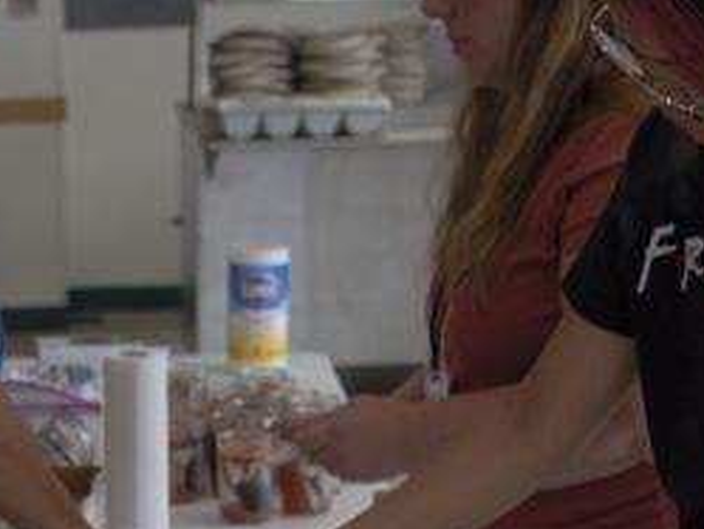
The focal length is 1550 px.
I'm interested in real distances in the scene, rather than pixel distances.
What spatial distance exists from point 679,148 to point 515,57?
0.33 m

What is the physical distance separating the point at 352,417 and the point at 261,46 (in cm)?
307

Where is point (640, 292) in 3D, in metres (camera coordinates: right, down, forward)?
(0.23, 0.02, 1.34)

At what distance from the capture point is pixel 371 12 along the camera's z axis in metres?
6.18

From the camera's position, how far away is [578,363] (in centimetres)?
144

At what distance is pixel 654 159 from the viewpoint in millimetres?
1347

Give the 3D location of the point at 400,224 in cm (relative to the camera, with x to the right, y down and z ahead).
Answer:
(14, -13, 514)

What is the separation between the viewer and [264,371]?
8.33 ft

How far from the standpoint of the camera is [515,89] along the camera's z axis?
162 cm

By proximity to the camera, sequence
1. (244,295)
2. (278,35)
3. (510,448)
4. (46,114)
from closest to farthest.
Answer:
1. (510,448)
2. (244,295)
3. (278,35)
4. (46,114)

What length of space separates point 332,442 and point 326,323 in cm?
335

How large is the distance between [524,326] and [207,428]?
66 centimetres

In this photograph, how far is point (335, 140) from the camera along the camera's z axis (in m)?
4.70

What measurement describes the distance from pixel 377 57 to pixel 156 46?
5.62 feet

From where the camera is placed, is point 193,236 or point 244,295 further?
point 193,236

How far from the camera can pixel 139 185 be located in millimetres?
6685

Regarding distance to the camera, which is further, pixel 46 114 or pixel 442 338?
pixel 46 114

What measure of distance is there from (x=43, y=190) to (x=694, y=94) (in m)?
5.48

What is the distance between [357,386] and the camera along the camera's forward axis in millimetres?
5532

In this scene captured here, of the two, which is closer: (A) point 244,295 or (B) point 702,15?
(B) point 702,15

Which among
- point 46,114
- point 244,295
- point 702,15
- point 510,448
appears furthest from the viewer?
point 46,114

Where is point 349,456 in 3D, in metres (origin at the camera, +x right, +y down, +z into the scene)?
(0.00, 0.22, 1.83)

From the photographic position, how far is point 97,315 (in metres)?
6.72
